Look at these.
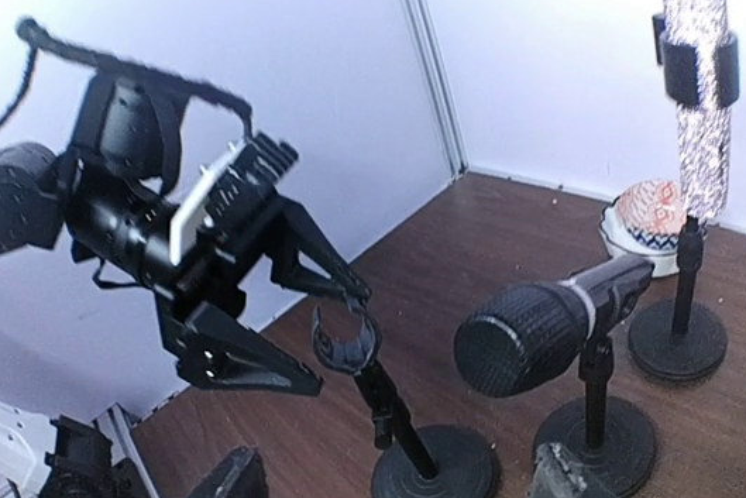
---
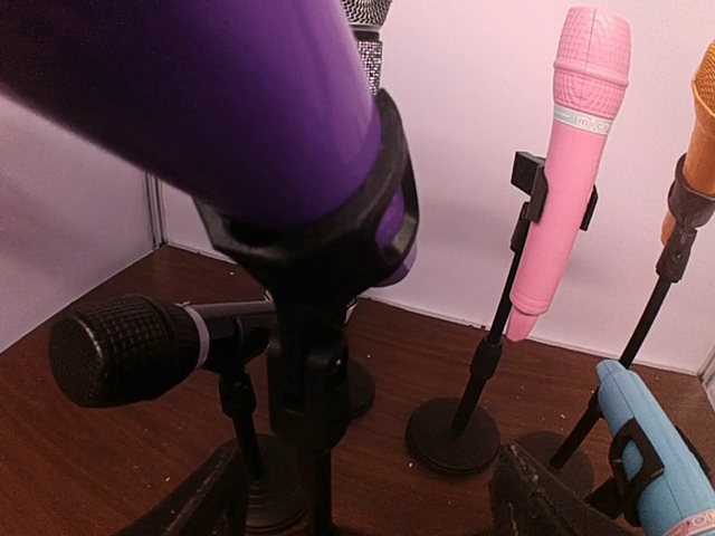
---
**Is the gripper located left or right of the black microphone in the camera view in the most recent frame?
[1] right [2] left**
1

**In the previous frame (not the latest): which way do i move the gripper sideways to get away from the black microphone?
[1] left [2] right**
1

